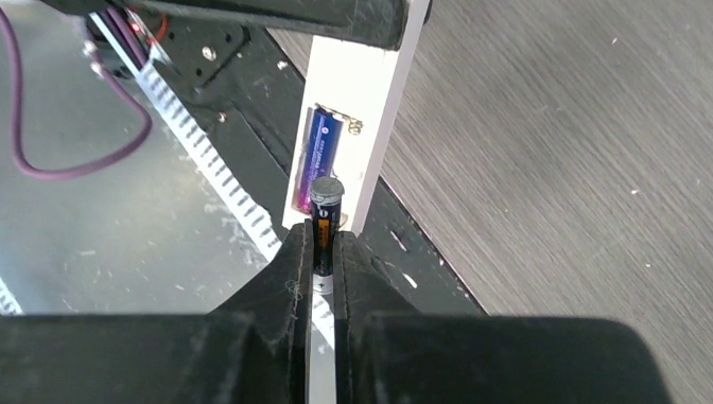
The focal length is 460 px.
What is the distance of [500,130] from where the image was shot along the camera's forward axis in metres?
0.316

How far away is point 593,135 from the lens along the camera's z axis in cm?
29.8

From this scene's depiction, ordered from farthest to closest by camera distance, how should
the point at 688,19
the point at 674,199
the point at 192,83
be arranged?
the point at 192,83, the point at 674,199, the point at 688,19

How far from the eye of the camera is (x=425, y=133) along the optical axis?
333 mm

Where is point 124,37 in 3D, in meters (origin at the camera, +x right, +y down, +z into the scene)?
(-0.213, -0.151, 0.403)

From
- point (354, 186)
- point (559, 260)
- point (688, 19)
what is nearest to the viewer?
point (354, 186)

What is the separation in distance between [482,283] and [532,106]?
13.1cm

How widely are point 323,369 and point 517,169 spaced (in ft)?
0.791

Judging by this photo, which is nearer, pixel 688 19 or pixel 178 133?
pixel 688 19

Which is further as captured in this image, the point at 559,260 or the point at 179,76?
the point at 179,76

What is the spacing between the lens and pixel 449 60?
1.035 ft

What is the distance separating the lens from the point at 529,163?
315 mm

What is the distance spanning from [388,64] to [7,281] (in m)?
0.601

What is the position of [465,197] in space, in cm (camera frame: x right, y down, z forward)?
(7.8, -0.3, 33.5)

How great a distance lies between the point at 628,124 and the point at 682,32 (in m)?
0.058

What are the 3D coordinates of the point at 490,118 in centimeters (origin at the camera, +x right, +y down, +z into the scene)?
(9.1, -5.8, 31.6)

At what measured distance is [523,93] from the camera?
0.305 metres

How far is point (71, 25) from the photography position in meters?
0.415

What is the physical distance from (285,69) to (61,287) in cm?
37.3

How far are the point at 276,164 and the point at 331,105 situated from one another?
227 mm

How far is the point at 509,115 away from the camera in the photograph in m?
0.311

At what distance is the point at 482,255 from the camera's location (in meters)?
0.340

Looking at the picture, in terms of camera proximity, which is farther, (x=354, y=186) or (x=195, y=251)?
(x=195, y=251)
